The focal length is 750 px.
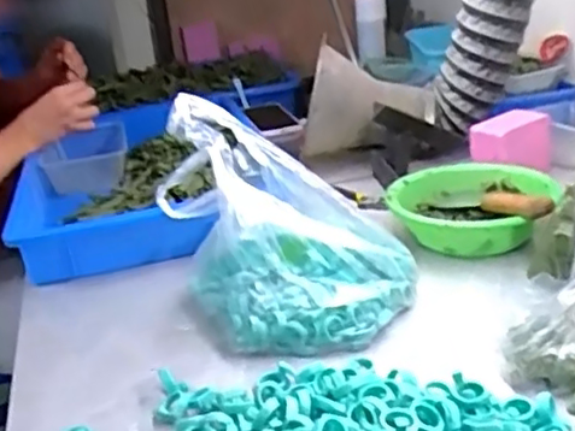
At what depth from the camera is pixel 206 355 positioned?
2.528 feet

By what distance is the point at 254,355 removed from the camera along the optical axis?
0.74m

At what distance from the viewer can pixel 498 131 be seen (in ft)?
3.50

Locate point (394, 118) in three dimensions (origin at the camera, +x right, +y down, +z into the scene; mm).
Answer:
(153, -138, 1075)

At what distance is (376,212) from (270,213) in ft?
1.03

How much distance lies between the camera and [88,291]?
948 mm

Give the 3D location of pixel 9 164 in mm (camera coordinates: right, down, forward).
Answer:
(-463, -85, 1247)

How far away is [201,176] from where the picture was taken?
1057 mm

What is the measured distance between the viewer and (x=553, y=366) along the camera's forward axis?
2.059ft

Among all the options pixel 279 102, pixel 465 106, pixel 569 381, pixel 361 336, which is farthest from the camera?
pixel 279 102

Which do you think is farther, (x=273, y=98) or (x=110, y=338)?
(x=273, y=98)

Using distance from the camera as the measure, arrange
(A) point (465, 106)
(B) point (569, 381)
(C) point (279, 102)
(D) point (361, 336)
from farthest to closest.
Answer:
(C) point (279, 102) → (A) point (465, 106) → (D) point (361, 336) → (B) point (569, 381)

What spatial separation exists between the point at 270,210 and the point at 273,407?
0.773ft

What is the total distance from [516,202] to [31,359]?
1.830ft

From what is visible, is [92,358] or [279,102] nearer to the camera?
[92,358]

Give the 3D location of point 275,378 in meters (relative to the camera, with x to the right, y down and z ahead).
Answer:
(-0.011, 0.151, 0.698)

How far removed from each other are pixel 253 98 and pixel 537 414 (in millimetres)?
1033

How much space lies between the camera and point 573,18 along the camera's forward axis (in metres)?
1.21

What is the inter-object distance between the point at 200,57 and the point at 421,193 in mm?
1125

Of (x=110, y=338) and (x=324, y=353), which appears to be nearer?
(x=324, y=353)

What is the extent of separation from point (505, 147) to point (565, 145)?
0.12m

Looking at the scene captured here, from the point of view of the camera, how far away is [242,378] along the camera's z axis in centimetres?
71.4

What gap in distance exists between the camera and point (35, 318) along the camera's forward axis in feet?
2.88
